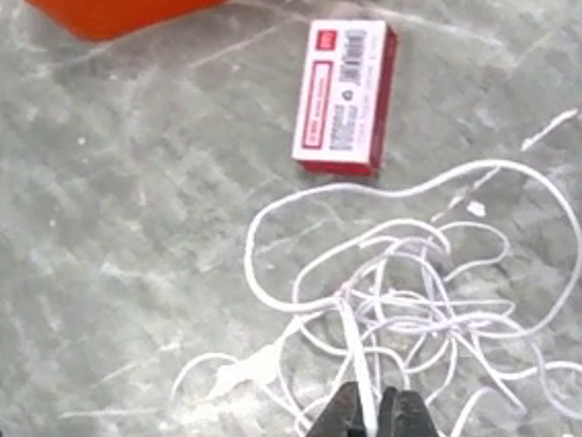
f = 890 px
depth to the surface at (306, 392):
412mm
greater camera distance (the surface at (435, 382), the surface at (31, 64)):
the surface at (31, 64)
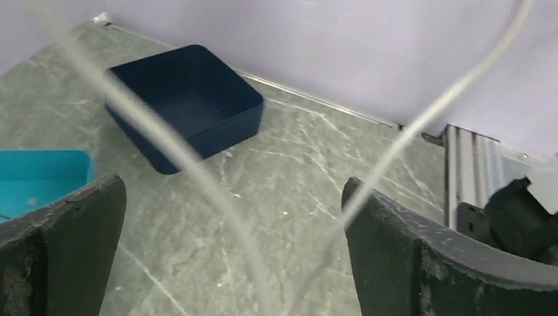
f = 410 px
depth to the surface at (295, 206):
561mm
greater camera distance (the surface at (58, 307), the surface at (297, 280)):
the surface at (297, 280)
